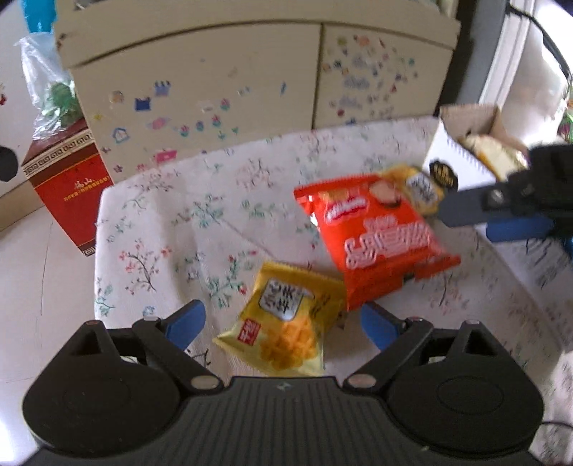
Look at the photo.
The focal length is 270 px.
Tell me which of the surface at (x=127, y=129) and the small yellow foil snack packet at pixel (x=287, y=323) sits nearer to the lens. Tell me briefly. That would be the small yellow foil snack packet at pixel (x=287, y=323).
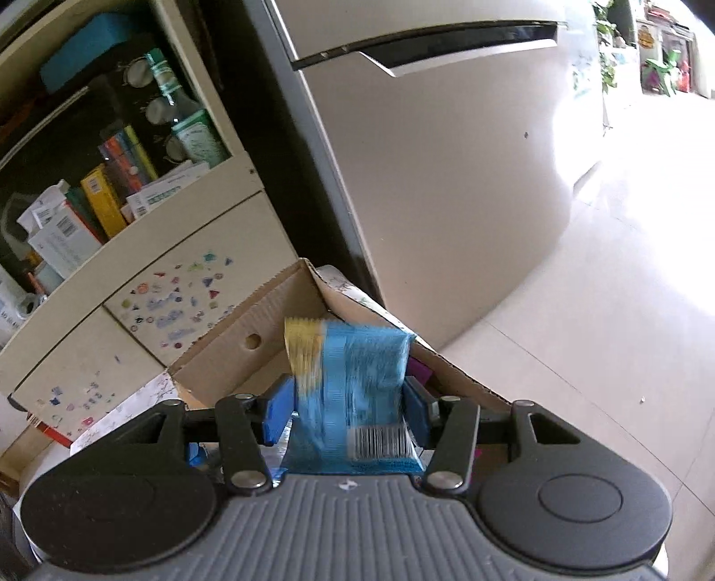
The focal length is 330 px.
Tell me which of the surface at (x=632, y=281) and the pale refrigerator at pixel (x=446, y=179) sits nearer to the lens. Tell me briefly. That would be the pale refrigerator at pixel (x=446, y=179).
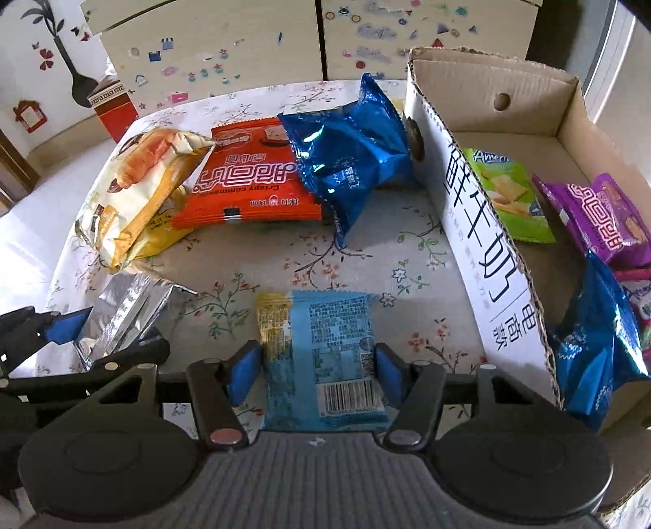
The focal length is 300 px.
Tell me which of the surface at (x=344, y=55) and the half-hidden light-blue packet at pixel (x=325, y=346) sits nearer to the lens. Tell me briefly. That would be the half-hidden light-blue packet at pixel (x=325, y=346).
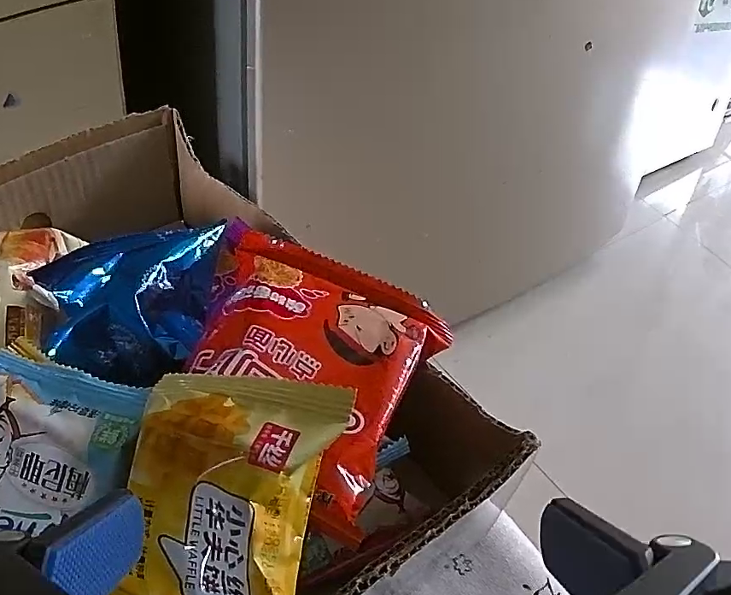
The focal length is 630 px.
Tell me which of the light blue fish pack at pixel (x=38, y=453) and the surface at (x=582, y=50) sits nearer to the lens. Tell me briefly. That would be the light blue fish pack at pixel (x=38, y=453).
